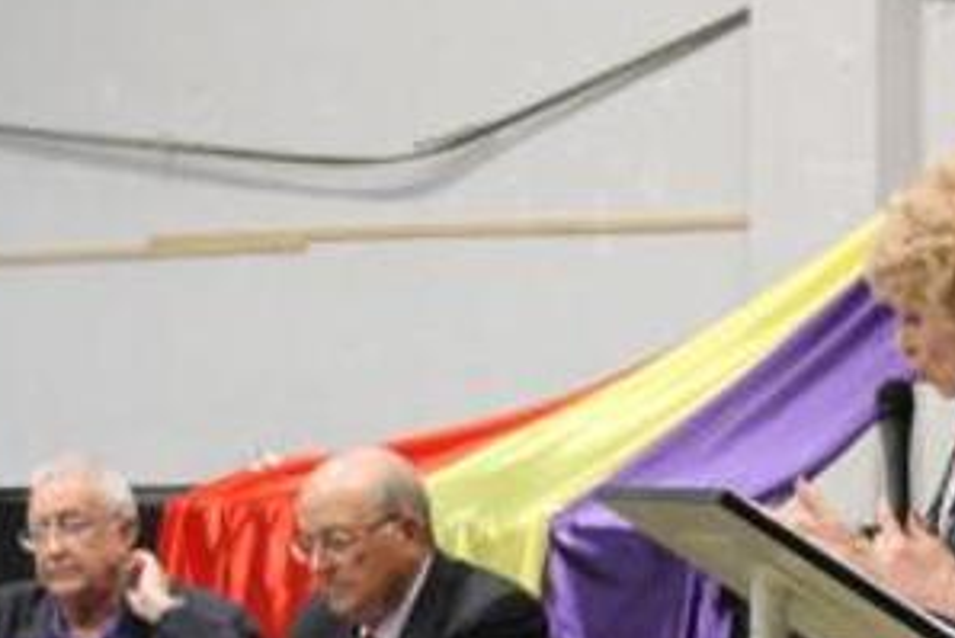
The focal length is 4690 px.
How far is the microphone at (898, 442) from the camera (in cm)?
436.3
